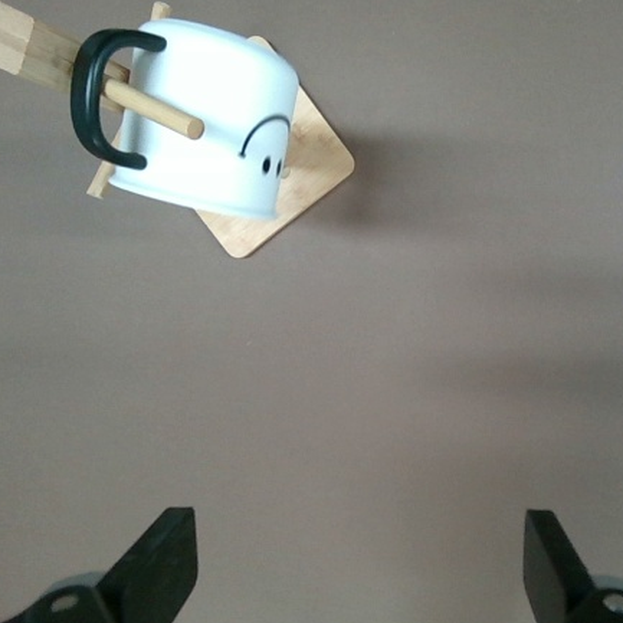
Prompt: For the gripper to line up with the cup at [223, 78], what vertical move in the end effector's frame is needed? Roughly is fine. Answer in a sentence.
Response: Shift 172mm up to line up.

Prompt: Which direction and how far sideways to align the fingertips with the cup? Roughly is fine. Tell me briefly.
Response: Estimate: 72mm to the left.

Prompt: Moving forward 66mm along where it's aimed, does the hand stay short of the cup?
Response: yes

